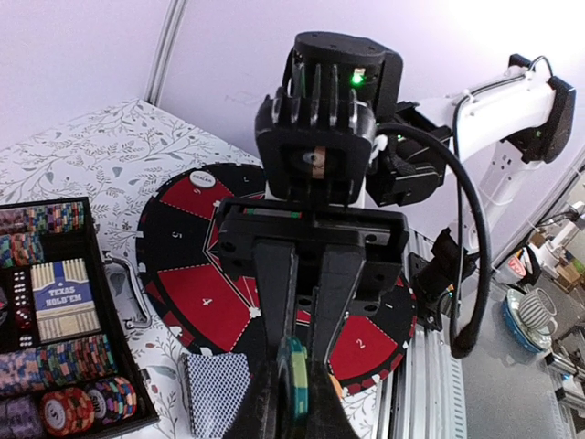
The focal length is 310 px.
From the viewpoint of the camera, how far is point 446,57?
1.747ft

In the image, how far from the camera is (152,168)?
514 mm

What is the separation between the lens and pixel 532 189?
59.6 centimetres

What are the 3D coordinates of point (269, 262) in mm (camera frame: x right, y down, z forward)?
(-9, 20, 136)

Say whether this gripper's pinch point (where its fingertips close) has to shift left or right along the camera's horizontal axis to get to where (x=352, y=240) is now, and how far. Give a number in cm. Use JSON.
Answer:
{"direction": "right", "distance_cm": 2.9}

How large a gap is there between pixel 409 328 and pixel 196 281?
0.344 metres

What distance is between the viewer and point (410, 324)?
1.552ft

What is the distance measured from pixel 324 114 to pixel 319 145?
10 mm

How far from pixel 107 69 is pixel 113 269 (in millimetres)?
464

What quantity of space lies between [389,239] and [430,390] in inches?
14.72

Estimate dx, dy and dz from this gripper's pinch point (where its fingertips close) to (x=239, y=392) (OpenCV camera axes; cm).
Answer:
(-4.8, 11.6, 16.7)

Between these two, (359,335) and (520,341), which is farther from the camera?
(520,341)

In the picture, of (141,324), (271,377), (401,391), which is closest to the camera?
(271,377)

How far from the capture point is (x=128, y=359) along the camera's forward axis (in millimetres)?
237

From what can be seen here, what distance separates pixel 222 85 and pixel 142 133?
0.769 ft

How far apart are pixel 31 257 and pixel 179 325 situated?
187mm

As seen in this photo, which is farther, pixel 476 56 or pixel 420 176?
pixel 476 56

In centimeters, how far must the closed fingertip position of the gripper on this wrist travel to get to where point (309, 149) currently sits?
7.2

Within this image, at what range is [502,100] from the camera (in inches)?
9.55

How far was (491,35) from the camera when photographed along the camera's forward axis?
477mm

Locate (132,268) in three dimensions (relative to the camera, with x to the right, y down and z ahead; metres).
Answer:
(-0.190, 0.064, 0.339)

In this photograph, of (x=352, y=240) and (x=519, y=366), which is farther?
(x=519, y=366)

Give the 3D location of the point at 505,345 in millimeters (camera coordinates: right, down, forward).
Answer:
(482, 289, 539)

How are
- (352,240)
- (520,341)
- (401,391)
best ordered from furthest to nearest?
1. (520,341)
2. (401,391)
3. (352,240)

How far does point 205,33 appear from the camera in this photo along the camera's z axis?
2.104ft

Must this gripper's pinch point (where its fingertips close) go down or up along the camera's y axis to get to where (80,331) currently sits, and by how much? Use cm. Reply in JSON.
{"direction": "down", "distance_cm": 6.0}

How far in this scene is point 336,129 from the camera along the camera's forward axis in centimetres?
8.5
